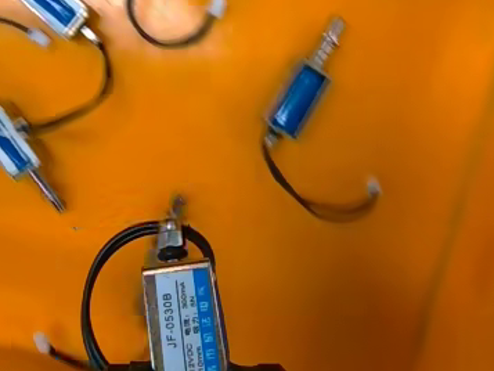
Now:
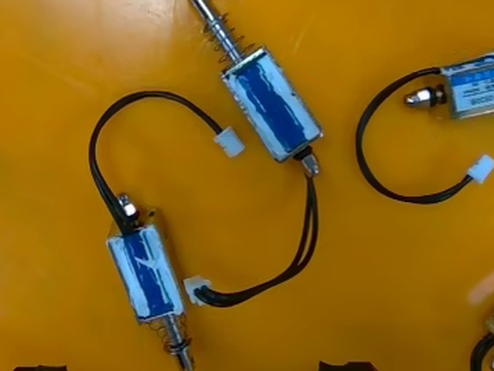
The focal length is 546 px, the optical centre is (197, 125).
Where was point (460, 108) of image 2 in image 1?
out of view
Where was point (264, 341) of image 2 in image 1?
[113, 176]
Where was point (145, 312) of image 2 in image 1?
[15, 171]
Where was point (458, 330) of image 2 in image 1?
[248, 130]
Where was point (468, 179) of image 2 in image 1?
[211, 17]
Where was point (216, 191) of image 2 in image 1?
[45, 77]
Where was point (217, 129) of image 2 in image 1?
[31, 32]
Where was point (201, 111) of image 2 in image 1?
[16, 23]
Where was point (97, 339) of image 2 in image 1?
out of view
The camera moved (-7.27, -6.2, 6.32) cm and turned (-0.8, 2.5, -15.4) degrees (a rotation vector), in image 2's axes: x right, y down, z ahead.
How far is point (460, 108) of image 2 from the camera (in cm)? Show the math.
Same point in image 1: out of view, so can't triangulate
Depth by eye ≈ 14.8 cm
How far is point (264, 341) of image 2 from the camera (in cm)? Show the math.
Same point in image 1: (113, 176)
Lens distortion: small
With the camera's turn undone = (113, 176) rotated by (0.8, -2.5, 15.4) degrees = (79, 141)
Parallax in y = 141 - 341 = -200 px
Pixels from centre = 141 - 125 = 16 px
Depth = (focal length * move down - pixels from centre * move ahead) / parallax = (546 * (-6.2) - 16 * 6.32) / (-200) = (-3385.2 - 101.12) / (-200) = -3486.32 / (-200) = 17.4 cm
